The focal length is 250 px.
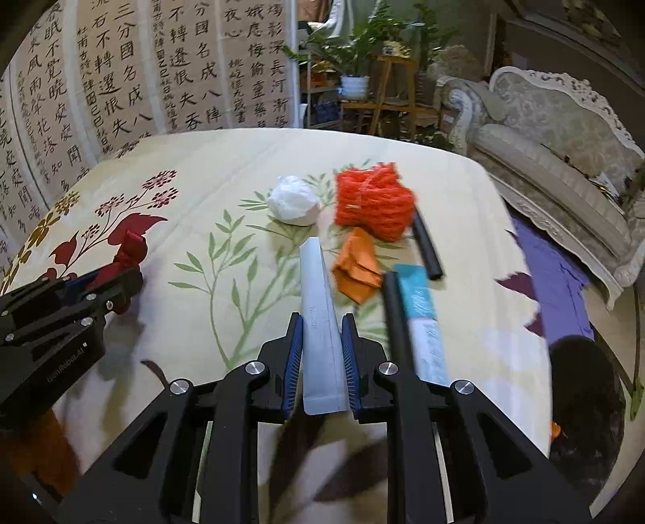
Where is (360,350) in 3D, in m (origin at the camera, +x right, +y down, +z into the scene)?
(0.014, 0.035, 0.091)

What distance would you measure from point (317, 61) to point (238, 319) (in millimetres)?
1501

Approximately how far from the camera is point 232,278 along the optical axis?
172 mm

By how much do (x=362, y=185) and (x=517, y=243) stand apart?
0.567ft

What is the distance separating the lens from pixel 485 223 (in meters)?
0.214

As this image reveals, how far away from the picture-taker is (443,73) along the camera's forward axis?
210.6 centimetres

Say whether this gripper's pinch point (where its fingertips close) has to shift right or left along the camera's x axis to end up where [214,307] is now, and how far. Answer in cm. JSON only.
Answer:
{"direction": "left", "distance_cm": 7.5}

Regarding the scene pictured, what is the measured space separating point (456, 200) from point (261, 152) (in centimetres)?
26.1

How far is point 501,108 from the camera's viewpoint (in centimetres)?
127.3

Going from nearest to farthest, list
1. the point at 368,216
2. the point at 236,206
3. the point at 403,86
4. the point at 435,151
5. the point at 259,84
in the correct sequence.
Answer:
the point at 368,216
the point at 236,206
the point at 435,151
the point at 259,84
the point at 403,86

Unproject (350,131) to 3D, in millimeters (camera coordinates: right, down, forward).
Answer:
(182, -877, 1525)

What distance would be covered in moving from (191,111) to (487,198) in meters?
1.051

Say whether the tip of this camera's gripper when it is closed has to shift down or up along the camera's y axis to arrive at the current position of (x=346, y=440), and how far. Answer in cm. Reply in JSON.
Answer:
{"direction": "down", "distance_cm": 5.5}

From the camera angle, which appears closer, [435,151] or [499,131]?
[435,151]

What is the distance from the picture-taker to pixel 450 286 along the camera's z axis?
0.539ft

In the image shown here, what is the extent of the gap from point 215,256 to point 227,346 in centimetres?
7.9

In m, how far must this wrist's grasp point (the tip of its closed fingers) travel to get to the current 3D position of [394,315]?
0.044

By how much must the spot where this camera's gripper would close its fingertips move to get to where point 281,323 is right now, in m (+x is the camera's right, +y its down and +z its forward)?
(-0.027, 0.002, 0.020)

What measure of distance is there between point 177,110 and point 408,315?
1.075m

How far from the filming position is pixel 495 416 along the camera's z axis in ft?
0.161

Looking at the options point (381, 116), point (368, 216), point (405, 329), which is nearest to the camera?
point (405, 329)

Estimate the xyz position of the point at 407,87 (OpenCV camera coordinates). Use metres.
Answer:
(0.444, -0.914, 1.026)

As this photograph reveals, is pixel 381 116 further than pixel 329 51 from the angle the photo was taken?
Yes

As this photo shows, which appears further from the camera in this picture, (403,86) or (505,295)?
(403,86)

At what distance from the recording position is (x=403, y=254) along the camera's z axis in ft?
0.612

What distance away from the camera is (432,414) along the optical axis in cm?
6.2

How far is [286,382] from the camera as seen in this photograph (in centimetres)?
7.5
